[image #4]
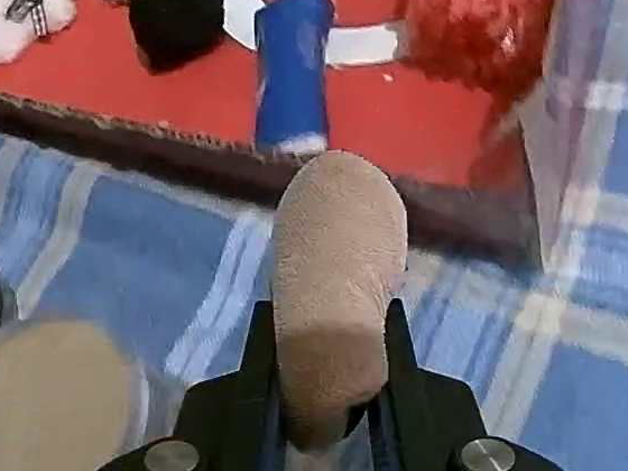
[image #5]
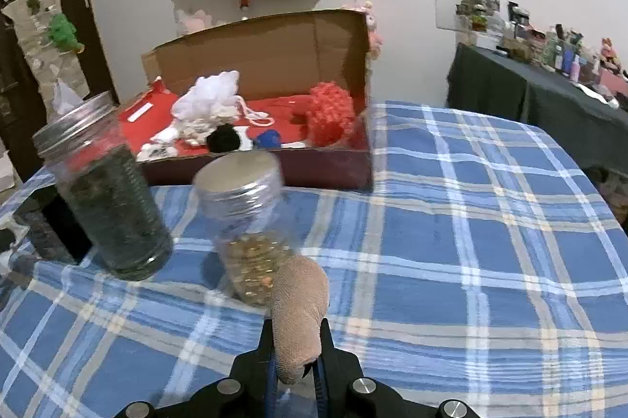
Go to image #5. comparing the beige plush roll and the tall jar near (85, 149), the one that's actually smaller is the beige plush roll.
